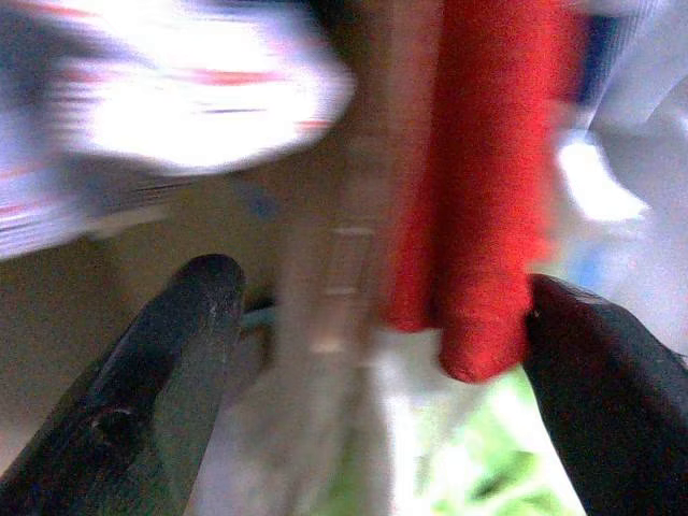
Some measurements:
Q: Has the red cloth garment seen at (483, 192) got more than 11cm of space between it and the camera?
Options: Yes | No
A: No
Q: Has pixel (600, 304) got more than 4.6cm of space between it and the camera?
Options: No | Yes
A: Yes
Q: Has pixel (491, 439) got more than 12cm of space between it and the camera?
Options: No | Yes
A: Yes
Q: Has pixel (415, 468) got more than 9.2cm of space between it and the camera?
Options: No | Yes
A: Yes
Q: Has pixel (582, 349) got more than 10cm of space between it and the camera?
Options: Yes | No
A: No
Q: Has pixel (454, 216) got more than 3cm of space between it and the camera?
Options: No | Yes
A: Yes
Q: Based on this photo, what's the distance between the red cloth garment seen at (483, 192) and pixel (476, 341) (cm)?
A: 2.9cm
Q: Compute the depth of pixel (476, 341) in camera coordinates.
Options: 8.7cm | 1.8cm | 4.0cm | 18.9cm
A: 8.7cm
